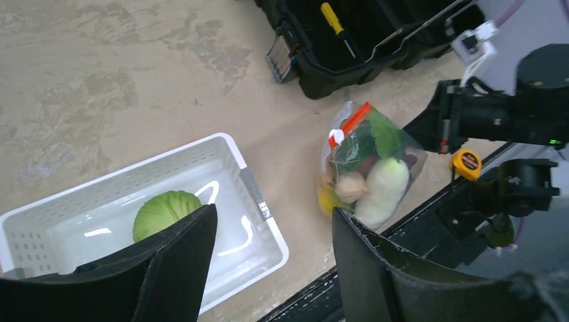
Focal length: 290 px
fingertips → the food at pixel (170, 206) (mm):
274
